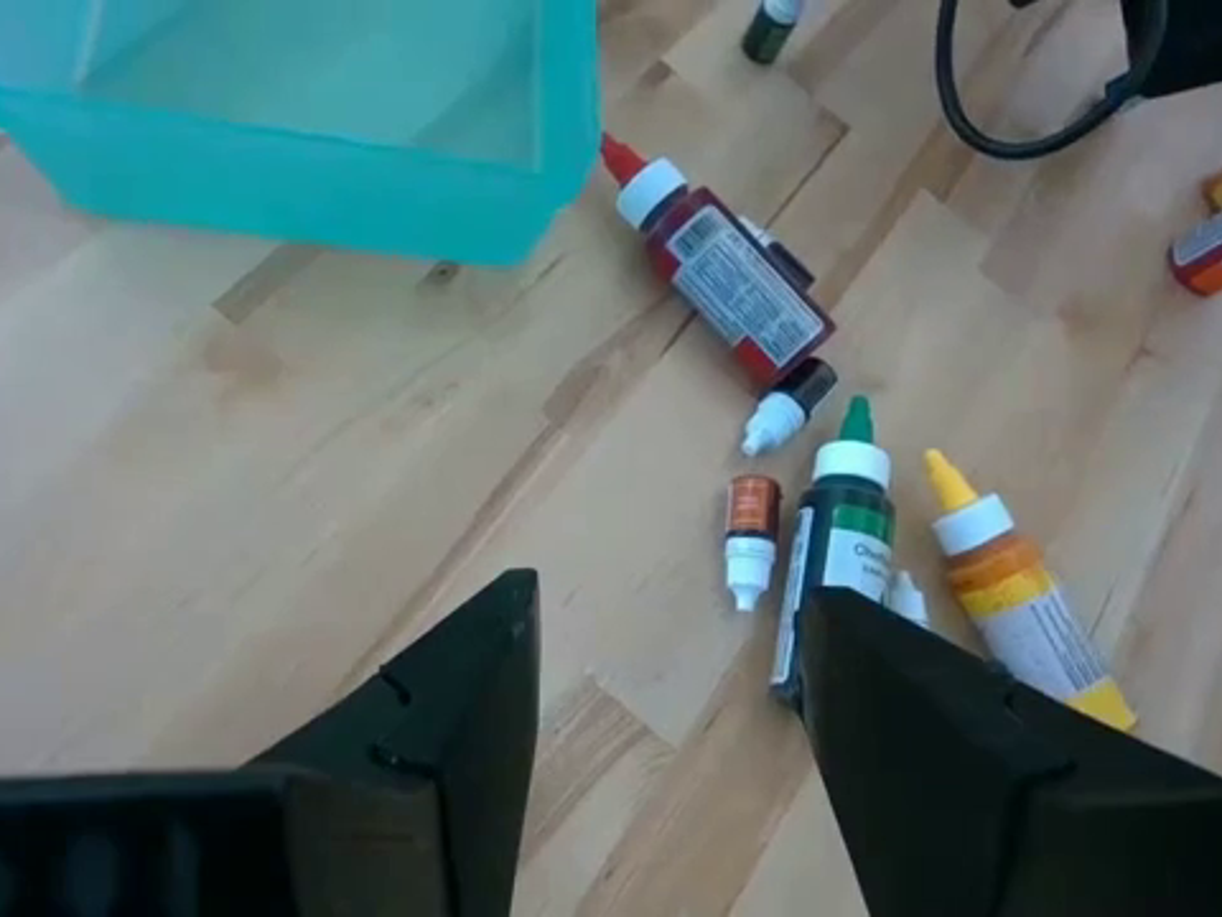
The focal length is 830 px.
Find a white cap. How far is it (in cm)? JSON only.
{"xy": [660, 179], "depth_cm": 31.5}
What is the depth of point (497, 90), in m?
0.338
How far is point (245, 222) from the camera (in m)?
0.281
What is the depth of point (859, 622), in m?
0.090
